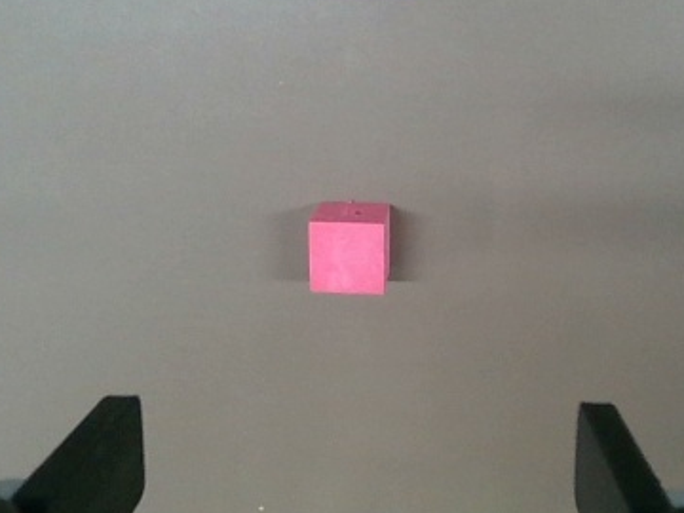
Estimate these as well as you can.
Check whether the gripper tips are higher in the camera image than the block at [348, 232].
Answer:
No
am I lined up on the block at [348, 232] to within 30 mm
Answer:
No
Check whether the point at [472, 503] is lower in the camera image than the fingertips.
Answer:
Yes
